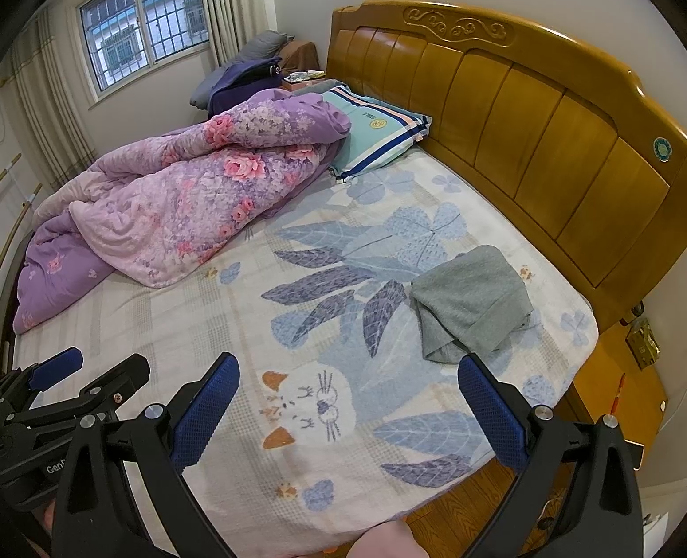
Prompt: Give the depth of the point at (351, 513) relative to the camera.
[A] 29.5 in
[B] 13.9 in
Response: B

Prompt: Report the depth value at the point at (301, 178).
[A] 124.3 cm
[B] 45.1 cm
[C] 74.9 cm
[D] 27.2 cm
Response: C

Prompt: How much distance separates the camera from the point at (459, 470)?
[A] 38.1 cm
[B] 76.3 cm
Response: A

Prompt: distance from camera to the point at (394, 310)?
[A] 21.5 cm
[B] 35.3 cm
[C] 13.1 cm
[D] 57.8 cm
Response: D

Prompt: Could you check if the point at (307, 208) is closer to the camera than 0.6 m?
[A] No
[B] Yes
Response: A

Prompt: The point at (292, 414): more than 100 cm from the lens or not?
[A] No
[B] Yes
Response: A

